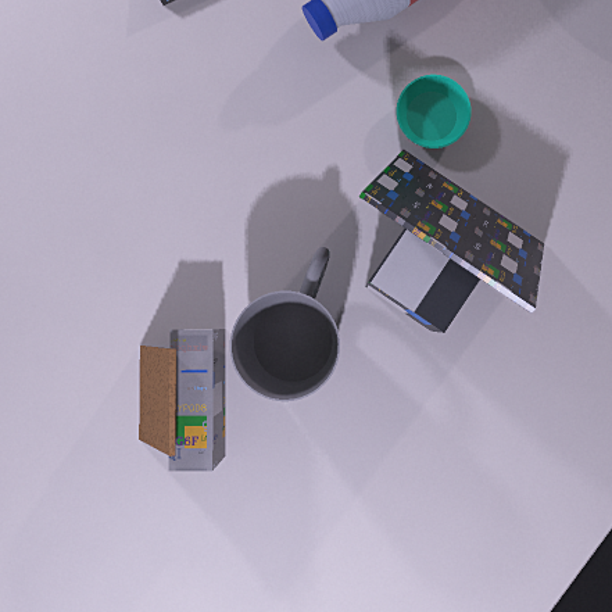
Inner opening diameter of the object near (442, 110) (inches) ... 2.2
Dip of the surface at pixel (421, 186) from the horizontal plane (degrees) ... 60
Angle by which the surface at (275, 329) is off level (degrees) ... 0
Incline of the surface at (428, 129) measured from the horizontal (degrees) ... 0
